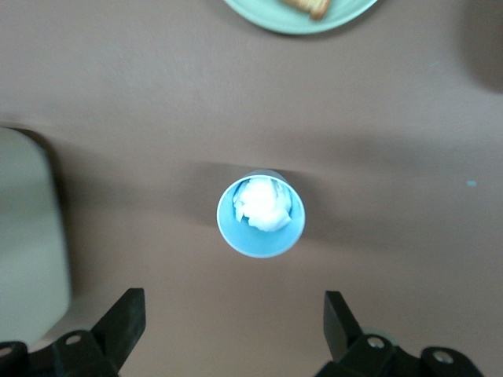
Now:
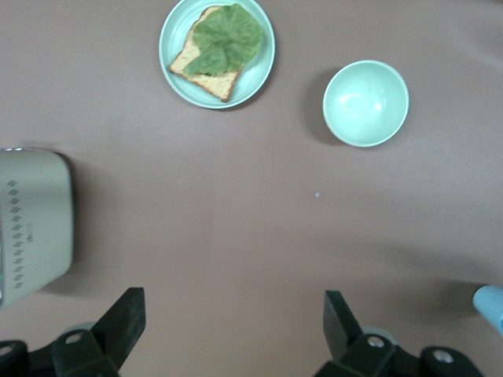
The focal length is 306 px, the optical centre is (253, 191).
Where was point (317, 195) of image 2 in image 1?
[470, 184]
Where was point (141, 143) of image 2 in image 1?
[163, 106]
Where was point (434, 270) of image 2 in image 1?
out of view
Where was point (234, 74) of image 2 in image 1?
out of view
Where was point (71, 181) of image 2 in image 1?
[53, 176]
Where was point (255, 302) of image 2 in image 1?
hidden
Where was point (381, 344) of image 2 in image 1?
on the gripper
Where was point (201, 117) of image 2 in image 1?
[269, 53]
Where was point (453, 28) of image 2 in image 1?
out of view
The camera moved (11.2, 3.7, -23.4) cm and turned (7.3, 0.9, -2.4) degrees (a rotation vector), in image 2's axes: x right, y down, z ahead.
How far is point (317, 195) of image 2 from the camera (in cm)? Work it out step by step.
Match in image 1: (470, 184)
Lens distortion: small
Without the rotation = (470, 184) rotated by (-7.3, -0.9, 2.4) degrees = (464, 232)
Shift in x = 464 - 317 = 147 px
Pixels from centre = 464 - 253 = 211 px
Depth = (focal length * move right - pixels from centre * move ahead) / shift = (306 * 11.2 - 211 * (-23.4)) / 147 = (3427.2 - (-4937.4)) / 147 = 8364.6 / 147 = 56.9 cm
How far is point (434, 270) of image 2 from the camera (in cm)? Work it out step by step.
Match in image 1: out of view, so can't triangulate
Depth by eye ≈ 56.9 cm
